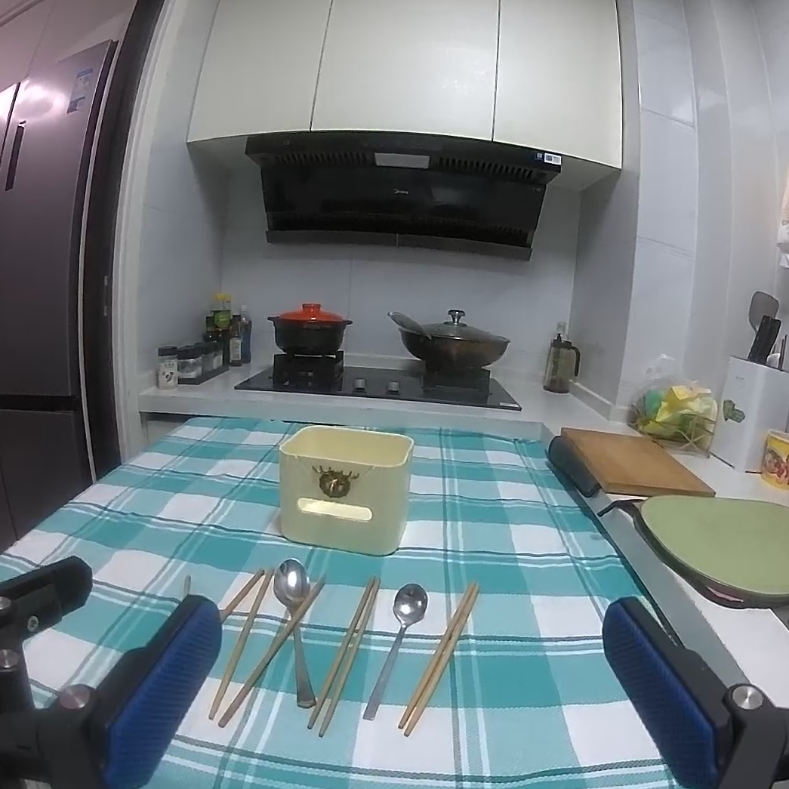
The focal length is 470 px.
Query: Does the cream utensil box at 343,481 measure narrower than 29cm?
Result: Yes.
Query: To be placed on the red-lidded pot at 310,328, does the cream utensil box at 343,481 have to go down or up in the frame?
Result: Up.
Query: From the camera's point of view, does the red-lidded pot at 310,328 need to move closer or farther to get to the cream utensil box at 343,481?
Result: Closer.
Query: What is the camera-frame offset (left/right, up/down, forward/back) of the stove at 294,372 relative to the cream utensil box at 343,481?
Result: Left: 24.8cm; up: 27.2cm; forward: 71.9cm.
